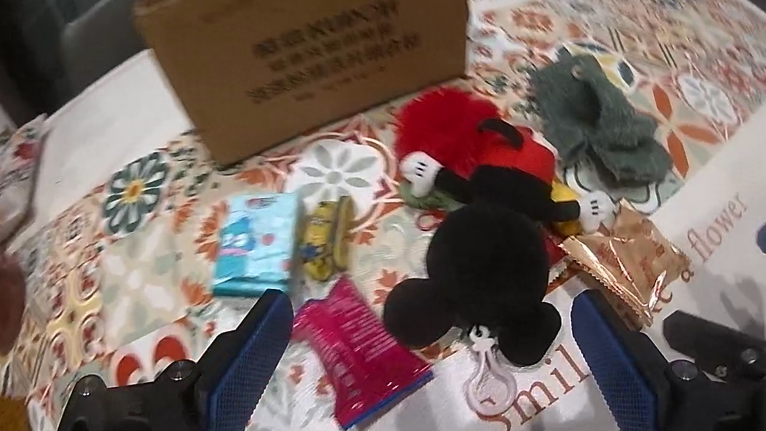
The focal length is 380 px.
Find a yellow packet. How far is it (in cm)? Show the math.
Position in the image: (327, 240)
Edge pixels: (319, 283), (332, 200)
Apparent size = sqrt((332 - 319)**2 + (283 - 200)**2) = 84 px
True size ~ 5.1 cm
Depth = focal length * true size / apparent size = 380 * 5.1 / 84 = 23.1 cm
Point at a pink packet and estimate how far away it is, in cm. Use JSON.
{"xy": [357, 356], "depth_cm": 17.2}
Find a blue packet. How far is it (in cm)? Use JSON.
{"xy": [257, 246], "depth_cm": 20.5}
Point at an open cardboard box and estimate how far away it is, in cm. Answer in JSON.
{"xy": [314, 21], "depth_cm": 22.1}
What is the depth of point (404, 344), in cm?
18.3
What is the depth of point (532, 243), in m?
0.182
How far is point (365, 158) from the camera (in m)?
0.278
